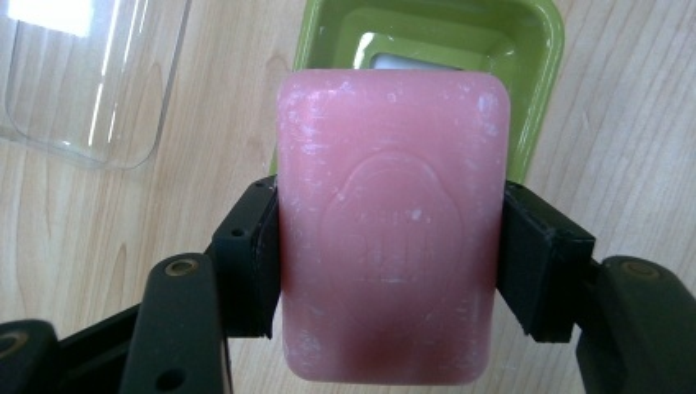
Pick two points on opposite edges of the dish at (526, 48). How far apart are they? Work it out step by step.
True size: about 9.1 cm
Edge pixels: (302, 21), (549, 96)
Size in the image = sqrt((549 - 302)^2 + (96 - 21)^2) = 258 px
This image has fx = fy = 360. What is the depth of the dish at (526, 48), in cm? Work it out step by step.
Depth = focal length * true size / size in the image = 360 * 9.1 / 258 = 12.7 cm
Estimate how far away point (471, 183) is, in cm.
7.6
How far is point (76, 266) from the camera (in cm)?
19.8
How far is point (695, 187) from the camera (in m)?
0.146
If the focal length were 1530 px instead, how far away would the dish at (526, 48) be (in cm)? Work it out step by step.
Depth = focal length * true size / size in the image = 1530 * 9.1 / 258 = 54.0 cm
